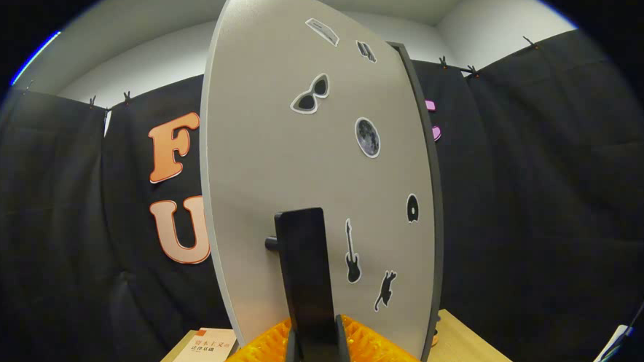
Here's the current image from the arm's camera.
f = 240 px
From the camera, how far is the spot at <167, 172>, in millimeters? 700
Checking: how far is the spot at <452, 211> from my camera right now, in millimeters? 761
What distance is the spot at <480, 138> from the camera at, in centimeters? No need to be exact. 80
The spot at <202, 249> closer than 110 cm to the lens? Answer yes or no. Yes
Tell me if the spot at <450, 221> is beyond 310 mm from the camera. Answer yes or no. Yes
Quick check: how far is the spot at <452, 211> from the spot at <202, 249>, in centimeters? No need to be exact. 86
